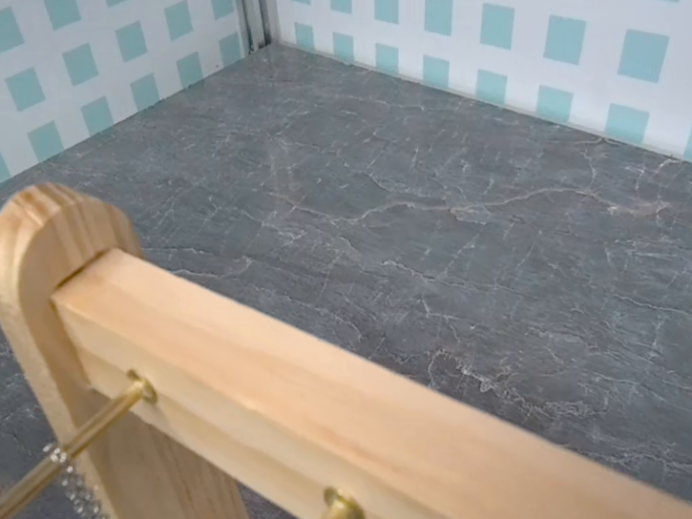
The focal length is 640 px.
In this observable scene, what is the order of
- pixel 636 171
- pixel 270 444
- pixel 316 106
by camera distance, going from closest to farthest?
pixel 270 444
pixel 636 171
pixel 316 106

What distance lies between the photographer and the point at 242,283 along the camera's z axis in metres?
0.412

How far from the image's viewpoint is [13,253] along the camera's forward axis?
106 millimetres

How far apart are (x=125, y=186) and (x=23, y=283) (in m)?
0.444

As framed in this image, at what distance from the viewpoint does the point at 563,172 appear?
479 mm

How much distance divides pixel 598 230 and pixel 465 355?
134mm

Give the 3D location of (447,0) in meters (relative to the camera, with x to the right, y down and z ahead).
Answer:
(0.083, -0.206, 0.616)

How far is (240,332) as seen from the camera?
104mm

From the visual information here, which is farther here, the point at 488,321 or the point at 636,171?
the point at 636,171

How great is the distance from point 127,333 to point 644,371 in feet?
0.974

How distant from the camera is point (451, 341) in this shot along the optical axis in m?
0.360

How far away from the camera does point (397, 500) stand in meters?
0.083

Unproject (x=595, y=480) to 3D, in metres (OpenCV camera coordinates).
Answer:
(0.031, 0.026, 0.081)

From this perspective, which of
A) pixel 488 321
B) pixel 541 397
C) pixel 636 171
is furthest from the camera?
pixel 636 171

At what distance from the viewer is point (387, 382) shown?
9.5 cm

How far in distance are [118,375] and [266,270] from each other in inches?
12.16

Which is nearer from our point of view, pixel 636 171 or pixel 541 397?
pixel 541 397

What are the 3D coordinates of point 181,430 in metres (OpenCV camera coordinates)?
(-0.030, 0.029, 0.110)

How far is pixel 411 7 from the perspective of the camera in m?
0.646

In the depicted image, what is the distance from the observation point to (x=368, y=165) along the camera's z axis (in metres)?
0.514

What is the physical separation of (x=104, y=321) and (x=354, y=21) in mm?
642

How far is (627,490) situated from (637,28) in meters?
0.497
